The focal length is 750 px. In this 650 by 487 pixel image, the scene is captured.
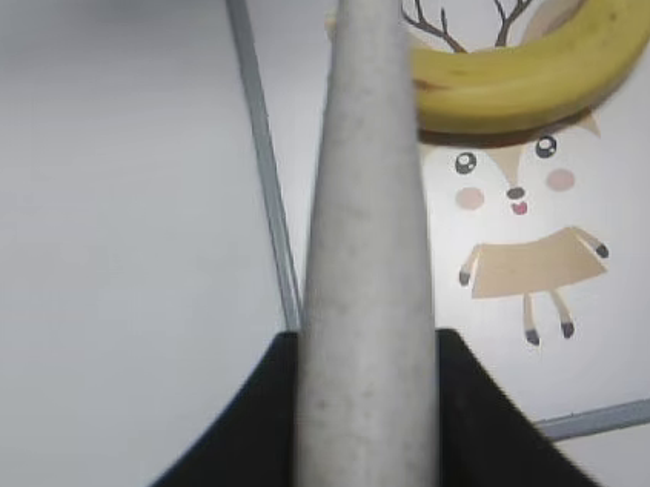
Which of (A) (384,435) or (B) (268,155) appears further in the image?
(B) (268,155)

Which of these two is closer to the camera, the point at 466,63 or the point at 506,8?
the point at 466,63

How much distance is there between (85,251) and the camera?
357mm

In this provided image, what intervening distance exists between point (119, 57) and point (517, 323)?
0.230m

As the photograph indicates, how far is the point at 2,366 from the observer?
13.73 inches

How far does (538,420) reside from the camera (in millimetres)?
319

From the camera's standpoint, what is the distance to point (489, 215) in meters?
0.340

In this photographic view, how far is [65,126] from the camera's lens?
37.3 centimetres

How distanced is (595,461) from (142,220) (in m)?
0.229

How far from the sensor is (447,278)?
335 millimetres

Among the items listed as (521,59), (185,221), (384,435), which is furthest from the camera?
(185,221)

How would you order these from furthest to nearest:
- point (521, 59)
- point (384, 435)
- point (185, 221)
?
point (185, 221) > point (521, 59) > point (384, 435)

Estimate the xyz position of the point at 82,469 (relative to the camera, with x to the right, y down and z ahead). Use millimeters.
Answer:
(-104, 97, 335)

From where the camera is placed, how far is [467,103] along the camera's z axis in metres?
0.325

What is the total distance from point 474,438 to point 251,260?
0.270 metres

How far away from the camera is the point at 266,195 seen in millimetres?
353

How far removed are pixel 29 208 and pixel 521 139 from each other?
0.232 meters

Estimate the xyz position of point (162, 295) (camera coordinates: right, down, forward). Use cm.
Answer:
(-7.4, 2.4, 34.9)

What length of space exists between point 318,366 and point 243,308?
0.254 meters

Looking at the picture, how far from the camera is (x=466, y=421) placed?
0.088m

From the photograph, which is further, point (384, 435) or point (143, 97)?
point (143, 97)

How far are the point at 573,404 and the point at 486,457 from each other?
258 millimetres

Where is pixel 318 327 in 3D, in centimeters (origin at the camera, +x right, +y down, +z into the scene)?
(-0.1, 1.1, 9.6)
